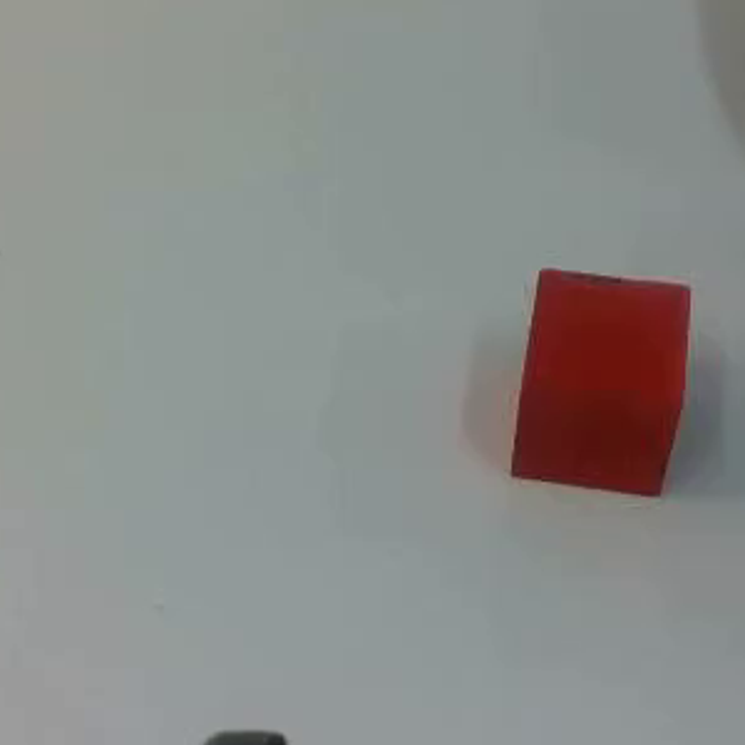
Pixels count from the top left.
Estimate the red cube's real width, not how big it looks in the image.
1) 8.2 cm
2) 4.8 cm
2) 4.8 cm
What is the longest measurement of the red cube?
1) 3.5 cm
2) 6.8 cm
2) 6.8 cm
